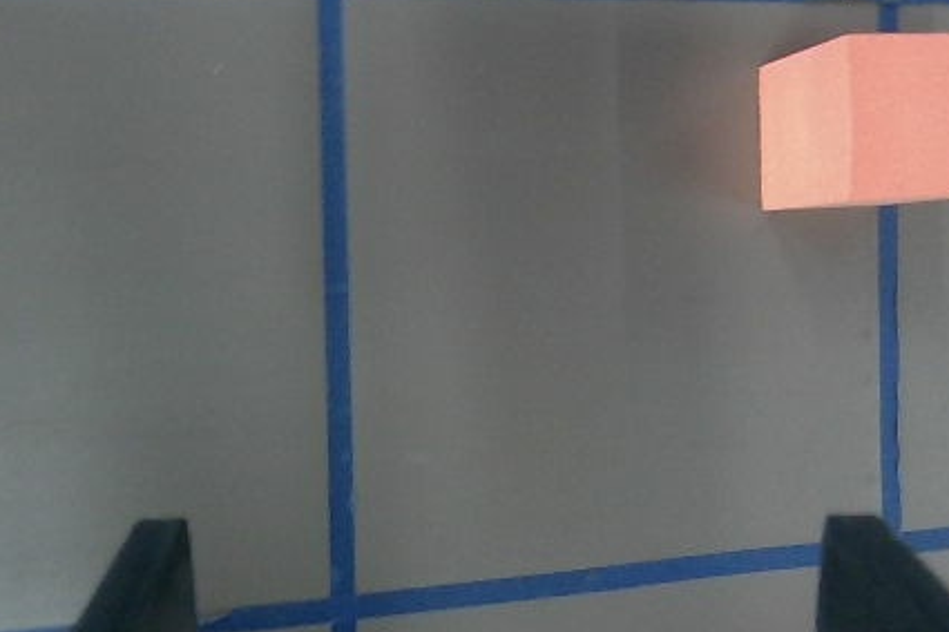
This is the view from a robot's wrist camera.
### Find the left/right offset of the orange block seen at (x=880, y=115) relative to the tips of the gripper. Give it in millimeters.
right 149 mm

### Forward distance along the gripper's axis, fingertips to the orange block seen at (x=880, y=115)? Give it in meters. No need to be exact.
0.24 m

